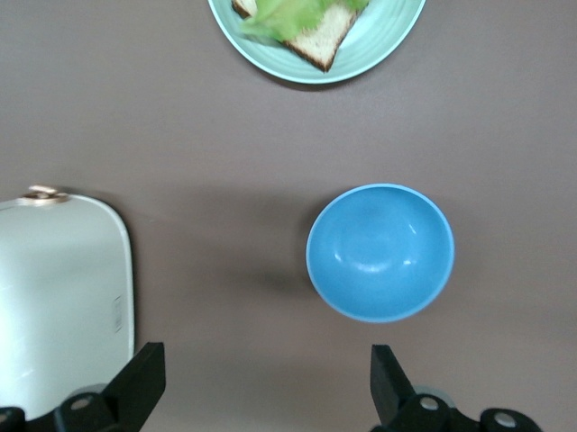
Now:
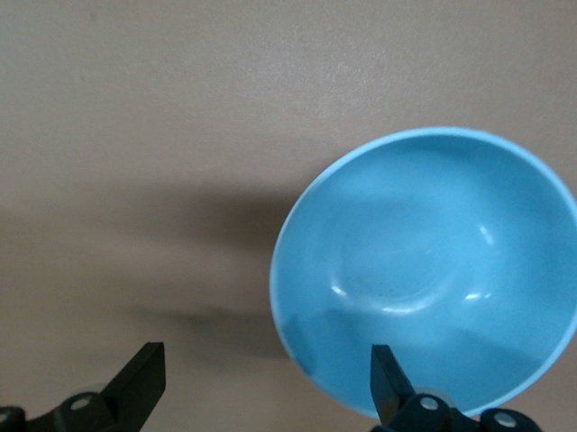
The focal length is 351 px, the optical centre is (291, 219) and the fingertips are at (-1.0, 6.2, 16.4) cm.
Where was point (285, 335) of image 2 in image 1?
[314, 279]
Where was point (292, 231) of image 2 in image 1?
[316, 229]
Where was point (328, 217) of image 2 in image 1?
[333, 221]
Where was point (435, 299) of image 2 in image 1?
[389, 263]
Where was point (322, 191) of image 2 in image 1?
[330, 210]
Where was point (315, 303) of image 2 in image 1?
[327, 265]
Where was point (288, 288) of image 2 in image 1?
[313, 256]
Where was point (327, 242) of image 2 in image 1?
[333, 235]
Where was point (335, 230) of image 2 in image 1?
[337, 228]
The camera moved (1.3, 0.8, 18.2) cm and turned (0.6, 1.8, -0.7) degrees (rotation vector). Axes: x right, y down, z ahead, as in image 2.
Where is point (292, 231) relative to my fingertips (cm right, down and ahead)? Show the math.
Match in image 1: (316, 229)
Lens distortion: small
Without the rotation = (316, 229) rotated by (-0.6, -1.8, 0.7) degrees = (305, 233)
Shift in x = 305 - 292 = 13 px
Pixels from centre = 305 - 291 = 14 px
Depth = (focal length * move right - pixels from centre * move ahead) / shift = (351 * 1.3 - 14 * 18.2) / 13 = (456.3 - 254.8) / 13 = 201.5 / 13 = 15.5 cm
Right of the camera = (x - centre x) * depth / focal length = (292 - 291) * 15.5 / 351 = 0.0 cm
Down from the camera = (y - centre y) * depth / focal length = (231 - 219) * 15.5 / 351 = 0.5 cm
From the fingertips = (right, down, depth) - fingertips = (0.0, 0.5, 15.5) - (-1.0, 6.2, 16.4) = (1.0, -5.7, -0.9) cm
Between the fingers? no
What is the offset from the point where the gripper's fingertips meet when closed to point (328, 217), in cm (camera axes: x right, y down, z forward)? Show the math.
Match in image 1: (333, 221)
Lens distortion: small
Without the rotation = (333, 221) rotated by (-0.6, -1.8, 0.7) degrees = (322, 225)
Shift in y = 225 - 217 = 8 px, too small to triangulate
Estimated depth ≈ 17.5 cm
Right of the camera = (x - centre x) * depth / focal length = (328 - 291) * 17.5 / 351 = 1.8 cm
Down from the camera = (y - centre y) * depth / focal length = (217 - 219) * 17.5 / 351 = -0.1 cm
From the fingertips = (right, down, depth) - fingertips = (1.8, -0.1, 17.5) - (-1.0, 6.2, 16.4) = (2.8, -6.3, 1.1) cm
Between the fingers? no
